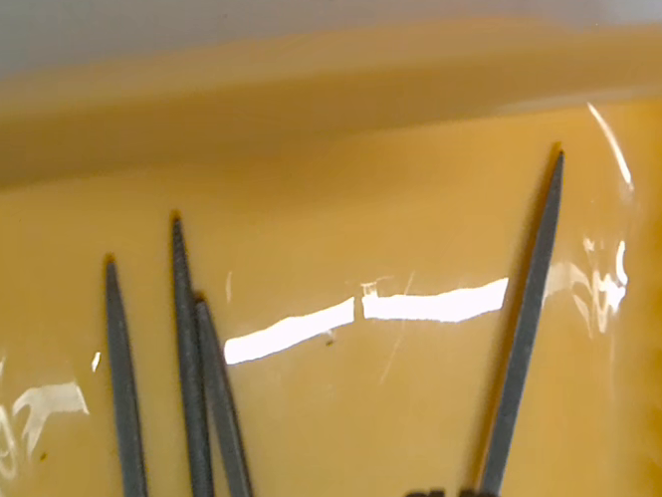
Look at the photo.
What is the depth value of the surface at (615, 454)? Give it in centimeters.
Around 16.3 centimeters.
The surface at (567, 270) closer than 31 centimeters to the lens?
Yes.
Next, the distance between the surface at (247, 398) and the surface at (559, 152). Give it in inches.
Around 3.1 inches, point to point.
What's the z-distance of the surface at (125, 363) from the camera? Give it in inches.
It's 5.4 inches away.
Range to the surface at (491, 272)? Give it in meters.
Estimated at 0.137 meters.
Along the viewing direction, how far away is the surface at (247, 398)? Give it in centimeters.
Around 14.5 centimeters.
